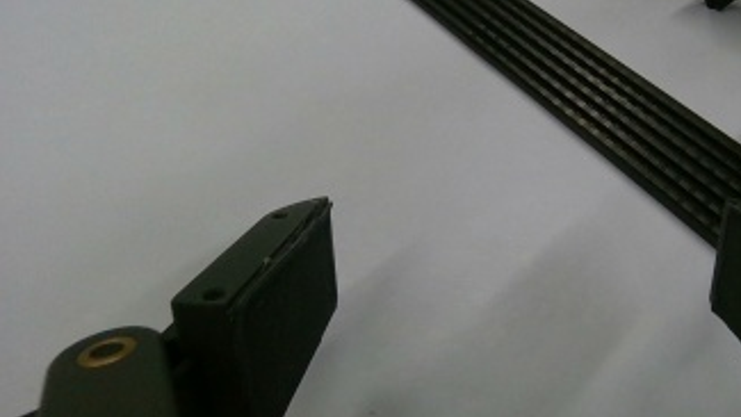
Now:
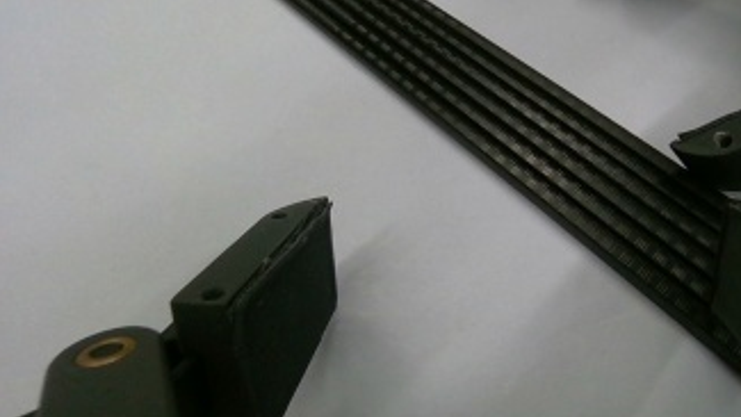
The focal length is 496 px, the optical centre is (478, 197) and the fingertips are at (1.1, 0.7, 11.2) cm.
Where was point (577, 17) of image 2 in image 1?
[671, 32]
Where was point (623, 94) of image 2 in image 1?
[717, 102]
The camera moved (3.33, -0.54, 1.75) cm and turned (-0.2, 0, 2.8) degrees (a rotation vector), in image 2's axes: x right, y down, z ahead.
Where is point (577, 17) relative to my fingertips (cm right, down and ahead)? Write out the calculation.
In image 1: (671, 32)
Lens distortion: small
Corrected for the turn = (671, 32) rotated by (0.2, 0, -2.8) degrees = (663, 21)
Parallax in x = 663 - 577 = 86 px
Pixels from centre = 663 - 478 = 185 px
Depth = (focal length * move right - pixels from centre * move ahead) / parallax = (496 * 3.33 - 185 * 1.75) / 86 = (1651.68 - 323.75) / 86 = 1327.93 / 86 = 15.4 cm
Right of the camera = (x - centre x) * depth / focal length = (577 - 478) * 15.4 / 496 = 3.1 cm
Down from the camera = (y - centre y) * depth / focal length = (17 - 197) * 15.4 / 496 = -5.6 cm
Offset = (right, down, depth) - fingertips = (3.1, -5.6, 15.4) - (1.1, 0.7, 11.2) = (2.0, -6.3, 4.2) cm
Is that point where the fingertips would close? no
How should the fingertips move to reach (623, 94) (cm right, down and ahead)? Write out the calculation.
In image 1: (717, 102)
Lens distortion: small
Corrected for the turn = (717, 102) rotated by (0.2, 0, -2.8) degrees = (712, 89)
Parallax in x = 712 - 623 = 89 px
Pixels from centre = 712 - 478 = 234 px
Depth = (focal length * move right - pixels from centre * move ahead) / parallax = (496 * 3.33 - 234 * 1.75) / 89 = (1651.68 - 409.5) / 89 = 1242.18 / 89 = 14.0 cm
Right of the camera = (x - centre x) * depth / focal length = (623 - 478) * 14.0 / 496 = 4.1 cm
Down from the camera = (y - centre y) * depth / focal length = (94 - 197) * 14.0 / 496 = -2.9 cm
Offset = (right, down, depth) - fingertips = (4.1, -2.9, 14.0) - (1.1, 0.7, 11.2) = (3.0, -3.6, 2.8) cm
Is that point where the fingertips would close? no
